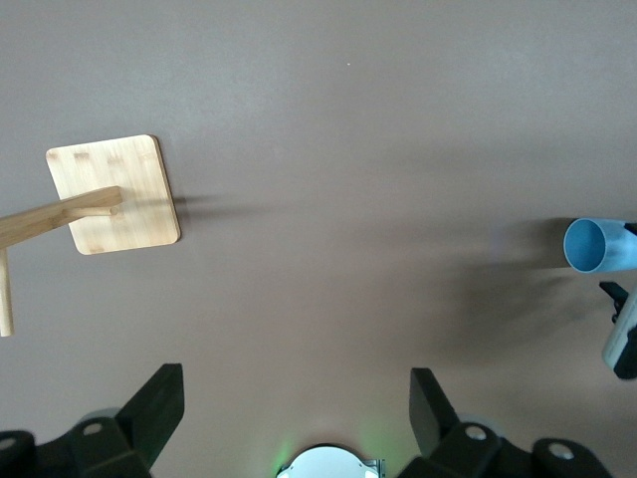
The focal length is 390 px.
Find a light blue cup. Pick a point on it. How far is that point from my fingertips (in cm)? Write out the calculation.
Where the fingertips would meet: at (297, 389), depth ≈ 16.4 cm
Light blue cup: at (598, 244), depth ≈ 52.1 cm
Forward = object depth - fingertip depth = 52.1 - 16.4 = 35.7 cm
Right of the fingertips ≈ 38.8 cm
Down from the fingertips ≈ -6.1 cm
Distance = √(forward² + right² + down²) = √(35.7² + 38.8² + (-6.1)²) = 53.1 cm
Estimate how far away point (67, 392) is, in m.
0.676
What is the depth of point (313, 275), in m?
0.601
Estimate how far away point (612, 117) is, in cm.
52.5
